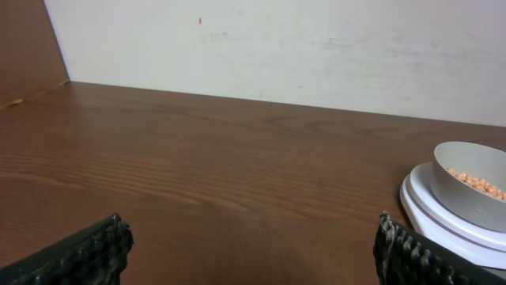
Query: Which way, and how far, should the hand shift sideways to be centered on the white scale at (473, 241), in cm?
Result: To be in line with the white scale at (473, 241), the fingertips should slide 22.8 centimeters to the right.
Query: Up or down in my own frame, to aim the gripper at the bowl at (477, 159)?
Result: For pointing at the bowl at (477, 159), the required vertical shift in the gripper frame is down.
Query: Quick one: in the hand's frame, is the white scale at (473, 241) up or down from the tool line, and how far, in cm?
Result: For the arm to point straight at the white scale at (473, 241), its up/down shift in the gripper's own frame is 13.8 centimeters down.
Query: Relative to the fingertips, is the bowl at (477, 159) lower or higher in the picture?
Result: In the picture, the bowl at (477, 159) appears higher than the fingertips.
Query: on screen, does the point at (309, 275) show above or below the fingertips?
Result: The point at (309, 275) appears below the fingertips in the camera image.
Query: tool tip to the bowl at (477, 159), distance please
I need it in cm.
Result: The bowl at (477, 159) lies roughly 36.8 centimeters from the fingertips.
